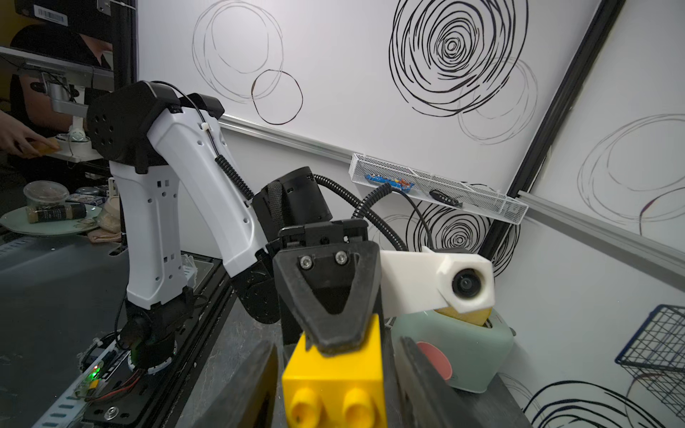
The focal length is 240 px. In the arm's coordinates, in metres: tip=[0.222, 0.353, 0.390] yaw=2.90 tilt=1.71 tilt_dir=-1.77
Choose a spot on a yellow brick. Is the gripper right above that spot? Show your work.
Yellow brick: pixel (333, 373)
Spot straight below the gripper: (337, 349)
Error right in the image ≈ -0.003 m
Error up in the image ≈ -0.019 m
Image right, in the arm's axes = (cos(yaw), sin(yaw)) = (cos(2.90), sin(2.90)) = (-0.971, 0.239)
Image up, in the arm's axes = (-sin(yaw), cos(yaw)) = (-0.239, -0.971)
Move = error right * image right + error up * image up = -0.003 * (-0.971, 0.239) + (-0.019) * (-0.239, -0.971) = (0.007, 0.018) m
New position = tip + move = (0.222, 0.353) + (0.007, 0.018) = (0.229, 0.371) m
Distance to move = sqrt(0.007^2 + 0.018^2) = 0.019 m
Lined up (within 0.02 m)? 0.019 < 0.02, so yes
